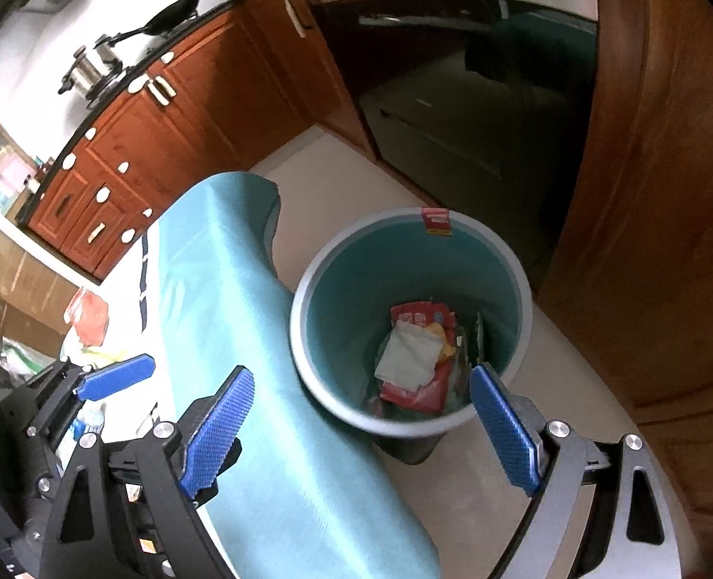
- depth offset point 195,136 relative to point 440,333: 460 millimetres
- depth offset point 534,280 relative to point 279,487: 332 millimetres
- depth offset point 218,246 relative to point 262,400: 109 millimetres
